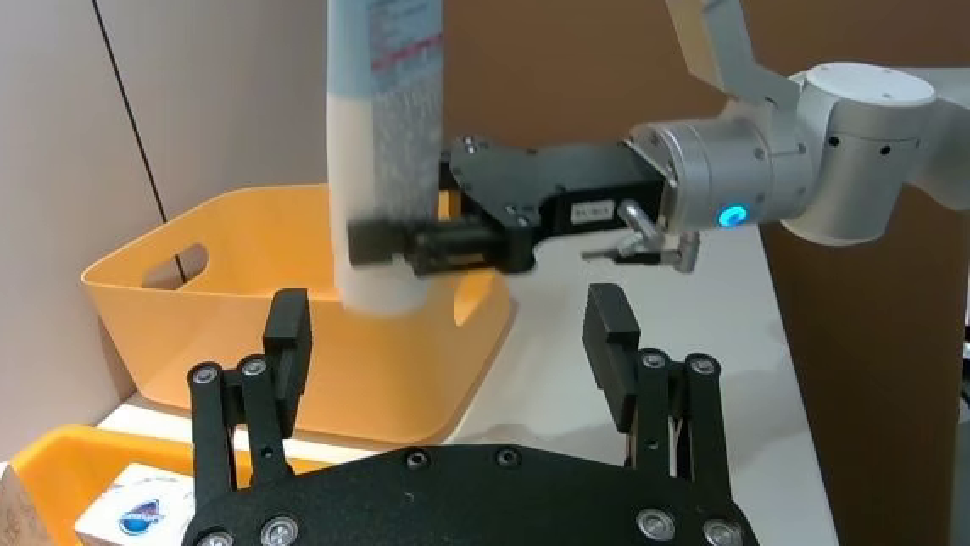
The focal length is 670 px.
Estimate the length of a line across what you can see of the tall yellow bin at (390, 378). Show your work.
Physical size: about 32.2 cm
Edge pixels: (92, 265), (498, 343)
Size in the image = sqrt((498 - 92)^2 + (343 - 265)^2) = 413 px
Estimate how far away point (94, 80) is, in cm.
54.2
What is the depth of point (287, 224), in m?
0.650
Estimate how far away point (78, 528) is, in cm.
26.9
